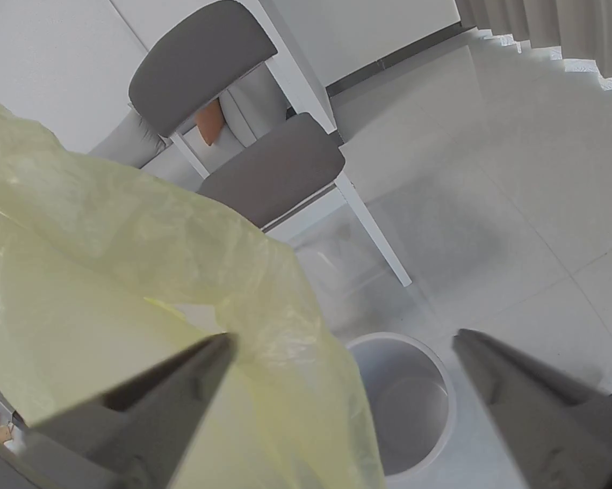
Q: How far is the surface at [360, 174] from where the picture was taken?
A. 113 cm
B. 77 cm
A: A
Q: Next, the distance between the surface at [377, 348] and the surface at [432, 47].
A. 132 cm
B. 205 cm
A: B
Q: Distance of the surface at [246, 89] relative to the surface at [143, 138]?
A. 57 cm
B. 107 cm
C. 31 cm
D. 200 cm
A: B
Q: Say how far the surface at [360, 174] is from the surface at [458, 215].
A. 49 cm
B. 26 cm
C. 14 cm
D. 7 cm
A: A
